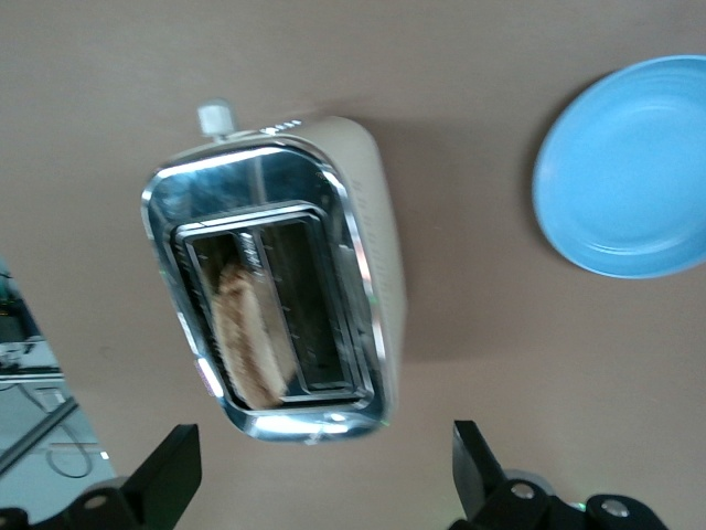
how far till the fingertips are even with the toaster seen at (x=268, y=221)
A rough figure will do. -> 5 inches.
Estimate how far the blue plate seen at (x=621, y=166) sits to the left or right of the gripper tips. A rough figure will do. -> Right: 10 inches.
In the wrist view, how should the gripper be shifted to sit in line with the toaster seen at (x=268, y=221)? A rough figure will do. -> Left: 2 inches, up: 3 inches.
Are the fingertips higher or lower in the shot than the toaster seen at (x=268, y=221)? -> Lower.
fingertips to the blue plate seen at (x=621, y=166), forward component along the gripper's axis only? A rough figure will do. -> 10 inches.
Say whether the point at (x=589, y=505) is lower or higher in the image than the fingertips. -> Lower.
